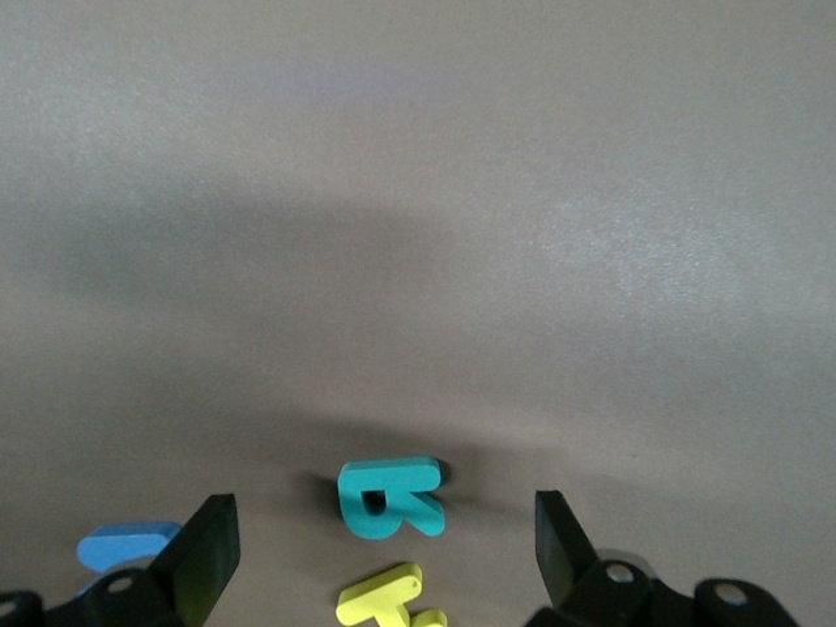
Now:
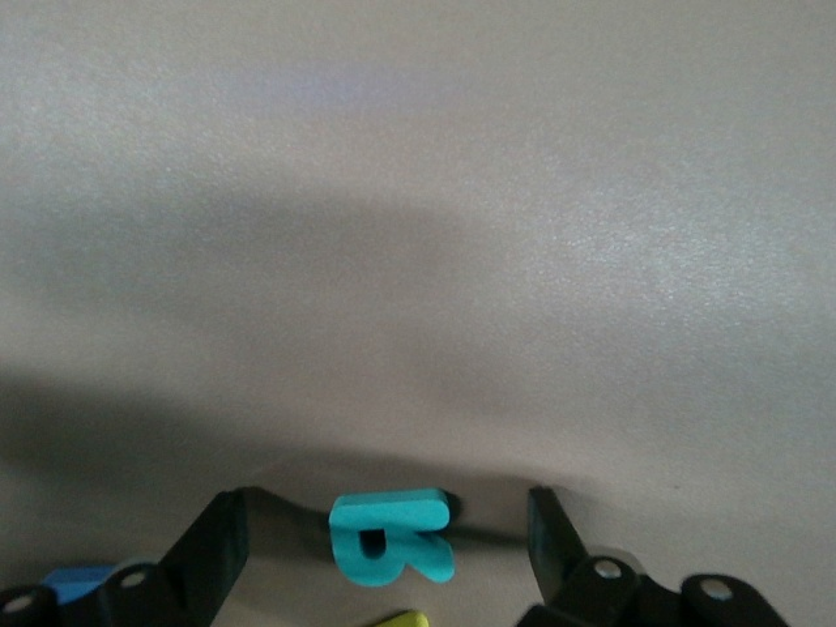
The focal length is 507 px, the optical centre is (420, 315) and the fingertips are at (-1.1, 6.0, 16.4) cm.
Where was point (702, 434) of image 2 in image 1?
[656, 410]
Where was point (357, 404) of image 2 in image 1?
[361, 383]
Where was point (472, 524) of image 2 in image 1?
[460, 486]
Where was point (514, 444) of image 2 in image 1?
[496, 419]
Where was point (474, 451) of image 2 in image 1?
[462, 424]
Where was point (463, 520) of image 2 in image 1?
[452, 483]
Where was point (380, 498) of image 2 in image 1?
[381, 464]
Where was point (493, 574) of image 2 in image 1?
[477, 529]
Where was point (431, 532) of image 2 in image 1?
[425, 493]
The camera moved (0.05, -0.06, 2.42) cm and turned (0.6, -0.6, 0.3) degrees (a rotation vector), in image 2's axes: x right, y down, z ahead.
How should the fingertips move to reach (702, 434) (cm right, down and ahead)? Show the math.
Same point in image 1: (656, 410)
Lens distortion: small
With the camera's turn undone = (656, 410) rotated by (-0.6, 0.6, -0.3) degrees = (663, 415)
Parallax in x = 663 − 702 = -39 px
Pixels from centre = 663 − 420 = 243 px
Depth = (focal length × move right − pixels from centre × move ahead) ÷ parallax = (507 × 0.05 − 243 × 2.42) ÷ (-39) = (25.35 − 588.06) ÷ (-39) = -562.71 ÷ (-39) = 14.4 cm
Right of the camera = (x − centre x) × depth ÷ focal length = (702 − 420) × 14.4 ÷ 507 = 8.0 cm
Down from the camera = (y − centre y) × depth ÷ focal length = (434 − 315) × 14.4 ÷ 507 = 3.4 cm
Offset = (right, down, depth) − fingertips = (8.0, 3.4, 14.4) − (-1.1, 6.0, 16.4) = (9.1, -2.6, -2.0) cm
Between the fingers? no
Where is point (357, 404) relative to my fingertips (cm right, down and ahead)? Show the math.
Same point in image 1: (361, 383)
Lens distortion: small
With the camera's turn undone = (361, 383) rotated by (-0.6, 0.6, -0.3) degrees = (367, 389)
Parallax in y = 389 − 404 = -15 px
Pixels from centre = 389 − 315 = 74 px
Depth = (focal length × move down − pixels from centre × move ahead) ÷ parallax = (507 × (-0.06) − 74 × 2.42) ÷ (-15) = (-30.42 − 179.08) ÷ (-15) = -209.5 ÷ (-15) = 14.0 cm
Right of the camera = (x − centre x) × depth ÷ focal length = (357 − 420) × 14.0 ÷ 507 = -1.7 cm
Down from the camera = (y − centre y) × depth ÷ focal length = (404 − 315) × 14.0 ÷ 507 = 2.5 cm
Offset = (right, down, depth) − fingertips = (-1.7, 2.5, 14.0) − (-1.1, 6.0, 16.4) = (-0.6, -3.5, -2.4) cm
Between the fingers? no
